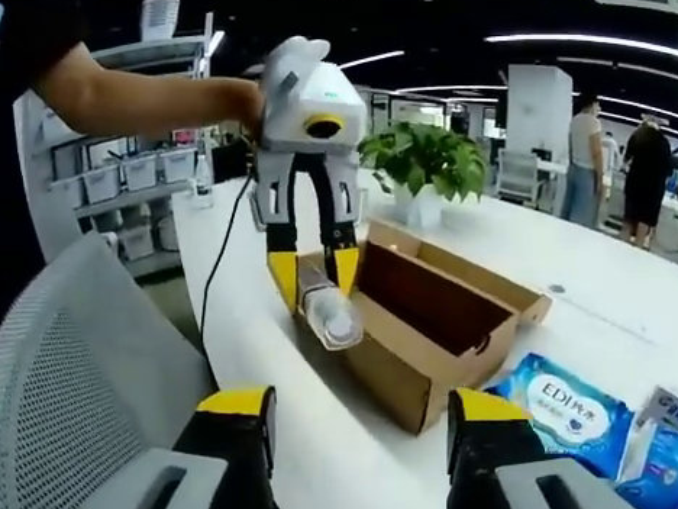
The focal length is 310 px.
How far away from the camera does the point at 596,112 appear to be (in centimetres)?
167.0

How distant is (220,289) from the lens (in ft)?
1.829

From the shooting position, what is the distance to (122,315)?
0.241 metres

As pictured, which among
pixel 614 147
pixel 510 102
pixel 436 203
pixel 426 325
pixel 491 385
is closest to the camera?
pixel 491 385

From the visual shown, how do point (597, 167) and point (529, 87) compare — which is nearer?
point (597, 167)

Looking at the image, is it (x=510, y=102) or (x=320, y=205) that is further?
(x=510, y=102)

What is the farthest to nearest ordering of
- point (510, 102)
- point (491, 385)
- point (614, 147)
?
point (510, 102)
point (614, 147)
point (491, 385)

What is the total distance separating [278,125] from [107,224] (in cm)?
315.1

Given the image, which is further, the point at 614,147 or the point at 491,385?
the point at 614,147

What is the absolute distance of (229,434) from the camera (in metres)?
0.072

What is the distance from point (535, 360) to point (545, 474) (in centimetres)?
32.8

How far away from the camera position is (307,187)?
55.36 inches

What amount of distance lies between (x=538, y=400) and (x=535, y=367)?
0.053m

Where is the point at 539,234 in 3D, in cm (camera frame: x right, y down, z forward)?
(61.3, -5.9, 79.5)

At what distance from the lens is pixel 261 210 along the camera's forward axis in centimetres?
22.4

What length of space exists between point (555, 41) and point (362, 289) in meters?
5.262

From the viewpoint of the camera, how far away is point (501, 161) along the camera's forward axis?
3000mm

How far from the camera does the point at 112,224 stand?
2401mm

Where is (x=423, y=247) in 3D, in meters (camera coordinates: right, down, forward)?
(0.174, -0.014, 0.613)

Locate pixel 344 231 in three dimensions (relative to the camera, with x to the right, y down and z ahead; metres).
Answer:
(0.004, -0.018, 0.243)

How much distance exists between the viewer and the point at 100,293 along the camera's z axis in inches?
8.62

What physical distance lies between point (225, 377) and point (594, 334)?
568 mm

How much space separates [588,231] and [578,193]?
66.49 inches
